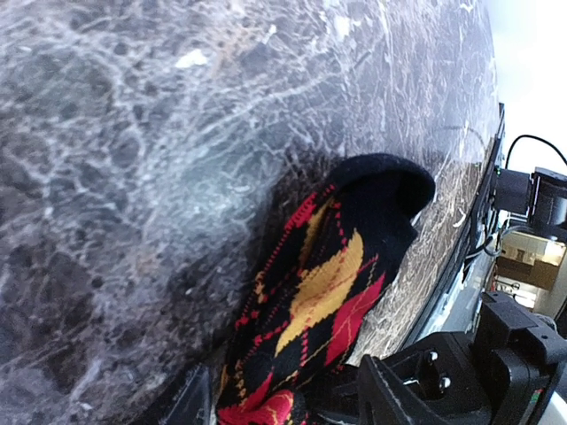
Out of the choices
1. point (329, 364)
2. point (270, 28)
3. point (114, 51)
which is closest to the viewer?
point (114, 51)

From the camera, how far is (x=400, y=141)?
0.506 ft

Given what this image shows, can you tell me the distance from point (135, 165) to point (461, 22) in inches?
12.15

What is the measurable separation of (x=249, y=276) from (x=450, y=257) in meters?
0.282

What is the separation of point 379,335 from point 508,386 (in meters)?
0.128

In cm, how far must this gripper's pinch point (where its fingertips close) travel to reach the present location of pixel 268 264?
3.8

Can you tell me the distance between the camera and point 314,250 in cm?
9.9

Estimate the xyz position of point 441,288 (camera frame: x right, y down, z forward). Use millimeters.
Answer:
(182, 82, 294)

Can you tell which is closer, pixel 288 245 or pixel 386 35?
pixel 288 245

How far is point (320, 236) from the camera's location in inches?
3.93

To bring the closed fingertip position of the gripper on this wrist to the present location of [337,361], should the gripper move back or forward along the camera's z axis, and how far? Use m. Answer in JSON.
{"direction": "forward", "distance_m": 0.038}

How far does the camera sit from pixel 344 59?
0.361 feet

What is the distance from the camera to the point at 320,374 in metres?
0.126

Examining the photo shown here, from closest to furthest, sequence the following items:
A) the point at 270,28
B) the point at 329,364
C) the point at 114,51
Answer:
the point at 114,51
the point at 270,28
the point at 329,364

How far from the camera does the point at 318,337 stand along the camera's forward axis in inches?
4.55

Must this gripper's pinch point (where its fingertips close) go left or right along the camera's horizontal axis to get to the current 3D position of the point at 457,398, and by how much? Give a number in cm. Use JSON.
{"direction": "right", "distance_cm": 6.8}

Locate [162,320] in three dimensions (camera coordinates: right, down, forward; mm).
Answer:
(-33, 32, 81)

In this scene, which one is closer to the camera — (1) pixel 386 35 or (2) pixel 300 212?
(2) pixel 300 212

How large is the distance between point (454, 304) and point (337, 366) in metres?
0.334

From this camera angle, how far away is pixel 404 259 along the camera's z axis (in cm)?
19.2

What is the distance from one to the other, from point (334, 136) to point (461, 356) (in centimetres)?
11.5

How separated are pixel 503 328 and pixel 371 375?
6.4 cm

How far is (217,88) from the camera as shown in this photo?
0.078 metres

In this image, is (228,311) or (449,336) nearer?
(228,311)

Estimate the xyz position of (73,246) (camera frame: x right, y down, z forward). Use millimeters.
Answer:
(-48, 8, 61)

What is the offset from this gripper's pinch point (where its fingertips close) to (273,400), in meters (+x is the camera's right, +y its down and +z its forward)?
(-0.003, 0.015, 0.005)

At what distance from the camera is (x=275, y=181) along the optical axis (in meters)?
0.100
